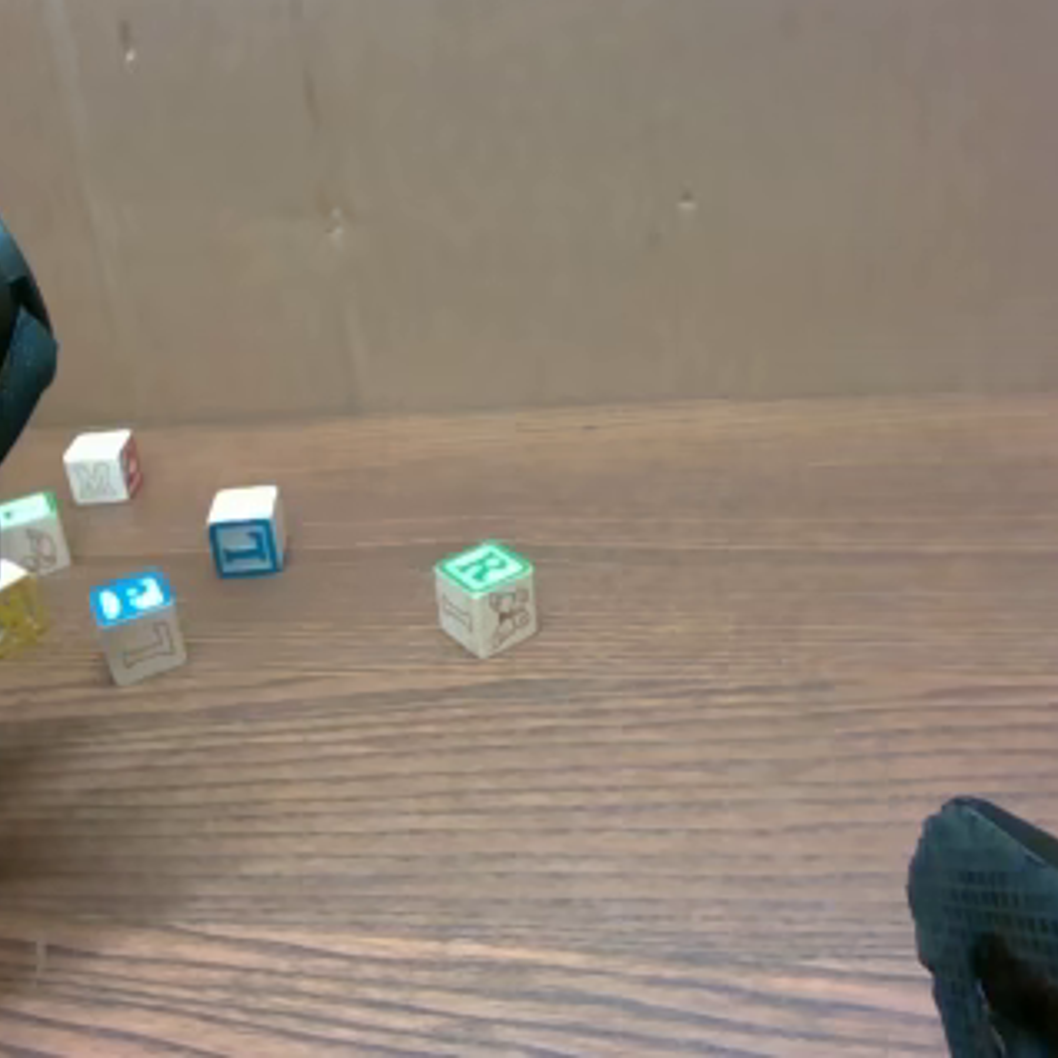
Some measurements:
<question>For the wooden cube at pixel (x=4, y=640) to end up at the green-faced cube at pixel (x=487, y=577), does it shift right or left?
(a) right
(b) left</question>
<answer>a</answer>
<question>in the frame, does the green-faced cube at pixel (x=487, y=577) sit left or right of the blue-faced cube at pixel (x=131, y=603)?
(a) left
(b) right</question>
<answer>b</answer>
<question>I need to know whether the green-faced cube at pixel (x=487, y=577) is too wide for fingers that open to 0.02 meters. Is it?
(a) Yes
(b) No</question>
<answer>a</answer>
